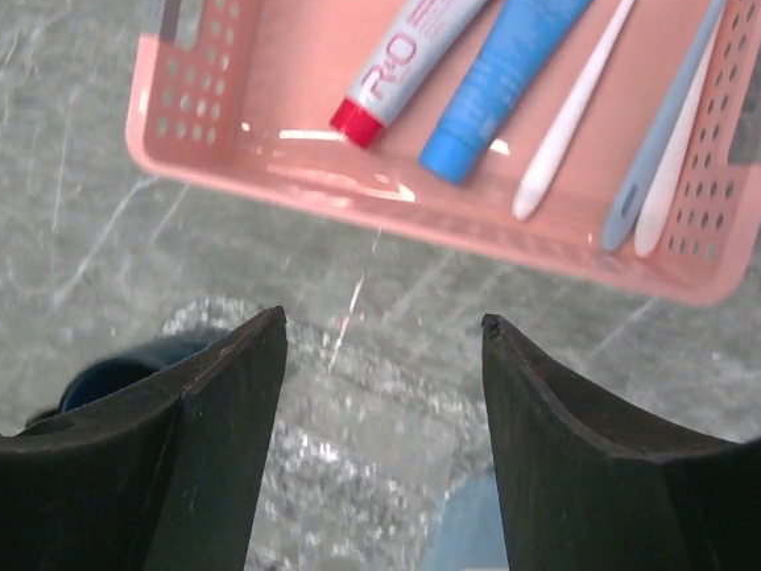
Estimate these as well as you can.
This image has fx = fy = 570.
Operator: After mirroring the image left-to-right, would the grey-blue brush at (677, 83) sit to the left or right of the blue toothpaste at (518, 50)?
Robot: left
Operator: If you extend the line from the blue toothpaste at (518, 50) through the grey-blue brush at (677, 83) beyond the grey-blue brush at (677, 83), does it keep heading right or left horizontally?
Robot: right
